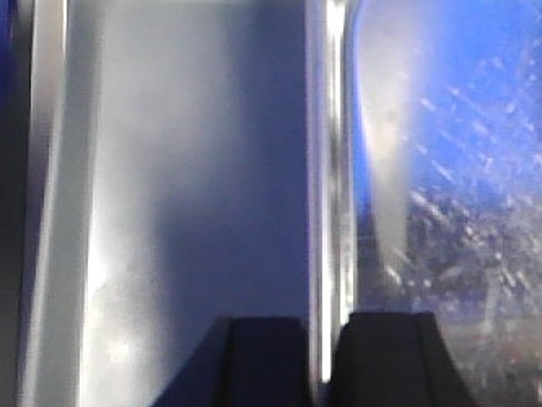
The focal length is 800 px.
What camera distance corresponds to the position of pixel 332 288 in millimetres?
119

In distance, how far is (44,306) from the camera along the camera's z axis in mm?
222

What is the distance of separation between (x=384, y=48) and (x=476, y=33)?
2.1 cm

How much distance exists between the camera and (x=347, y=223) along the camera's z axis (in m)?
0.165

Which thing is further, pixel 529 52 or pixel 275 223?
pixel 275 223

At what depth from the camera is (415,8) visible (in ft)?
0.570

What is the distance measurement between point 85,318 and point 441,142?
0.114m

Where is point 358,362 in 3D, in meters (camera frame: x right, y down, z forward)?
(0.010, 0.019, 0.097)

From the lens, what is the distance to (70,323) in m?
0.226

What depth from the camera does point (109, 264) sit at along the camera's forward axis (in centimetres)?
23.4

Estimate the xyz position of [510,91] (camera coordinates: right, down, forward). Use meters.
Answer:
(0.053, -0.025, 0.175)

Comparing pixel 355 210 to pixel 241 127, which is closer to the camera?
pixel 355 210

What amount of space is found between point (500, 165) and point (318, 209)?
6.0 centimetres

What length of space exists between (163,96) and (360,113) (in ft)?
0.318

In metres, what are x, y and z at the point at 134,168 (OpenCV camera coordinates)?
(-0.041, -0.011, 0.242)

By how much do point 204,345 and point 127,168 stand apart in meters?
0.145

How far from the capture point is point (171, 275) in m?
0.234

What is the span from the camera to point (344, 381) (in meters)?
0.096

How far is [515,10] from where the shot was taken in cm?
17.7

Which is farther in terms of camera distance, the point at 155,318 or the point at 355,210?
the point at 155,318

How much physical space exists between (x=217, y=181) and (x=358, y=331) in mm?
144
